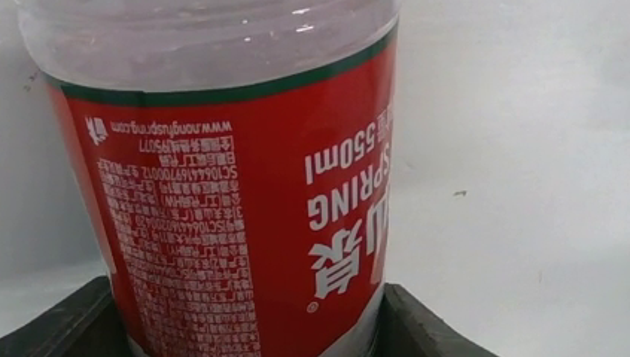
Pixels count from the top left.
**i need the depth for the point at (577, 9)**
7.3 in.

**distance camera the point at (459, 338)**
4.0 in.

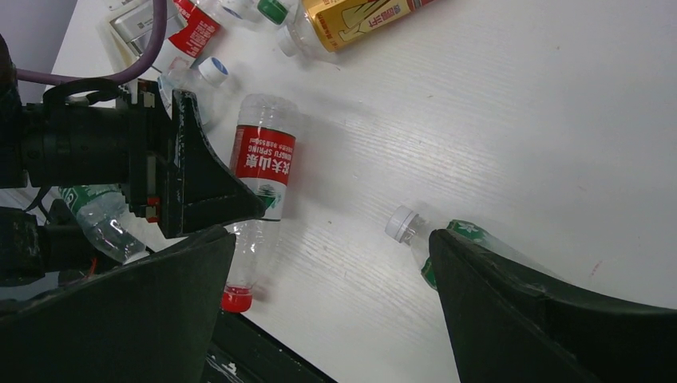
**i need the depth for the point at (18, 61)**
22.4 in.

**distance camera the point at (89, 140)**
8.9 in.

